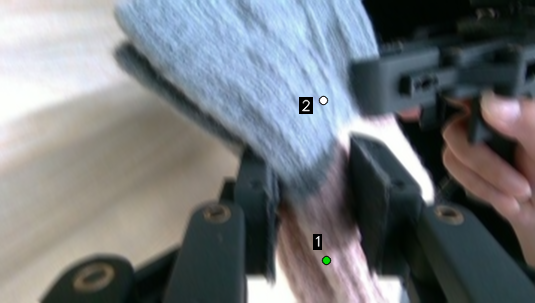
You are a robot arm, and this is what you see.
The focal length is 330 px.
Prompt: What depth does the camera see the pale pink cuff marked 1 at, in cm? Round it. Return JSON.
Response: {"result_cm": 9}

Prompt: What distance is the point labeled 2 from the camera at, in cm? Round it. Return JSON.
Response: {"result_cm": 10}

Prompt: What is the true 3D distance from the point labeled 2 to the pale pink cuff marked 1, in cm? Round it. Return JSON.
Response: {"result_cm": 5}

